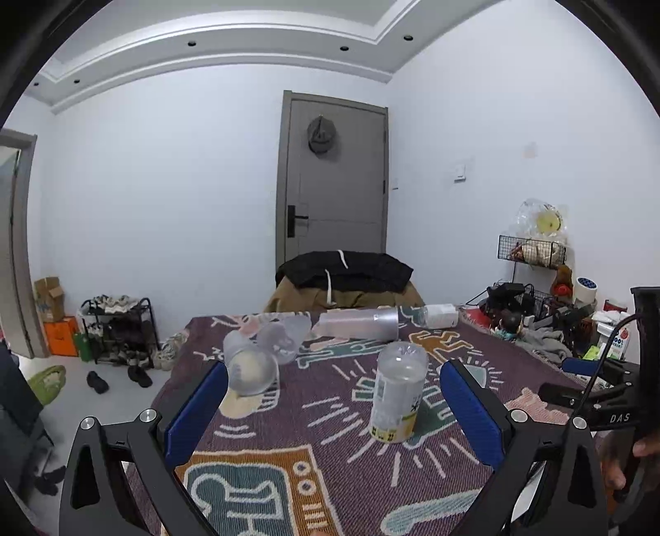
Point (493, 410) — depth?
approximately 68 millimetres
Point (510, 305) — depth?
approximately 678 millimetres
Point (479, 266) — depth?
approximately 1107 millimetres
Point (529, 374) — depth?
approximately 390 millimetres
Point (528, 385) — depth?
approximately 358 millimetres
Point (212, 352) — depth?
approximately 486 millimetres
